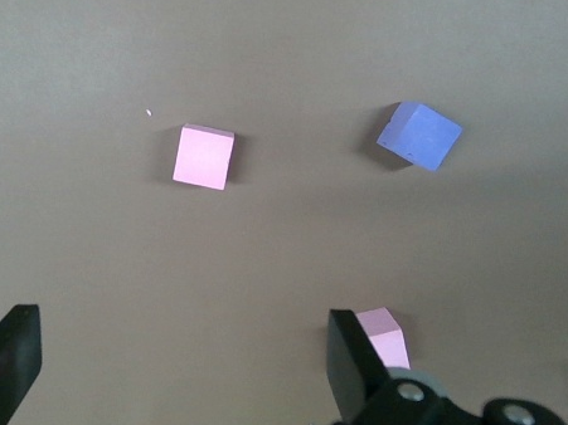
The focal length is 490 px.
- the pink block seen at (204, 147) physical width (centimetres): 5.9
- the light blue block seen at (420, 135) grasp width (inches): 2.9
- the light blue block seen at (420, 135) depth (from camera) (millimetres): 554
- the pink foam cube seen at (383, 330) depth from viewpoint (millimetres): 592
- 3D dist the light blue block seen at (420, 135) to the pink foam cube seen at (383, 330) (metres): 0.241
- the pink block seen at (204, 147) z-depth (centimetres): 55.8
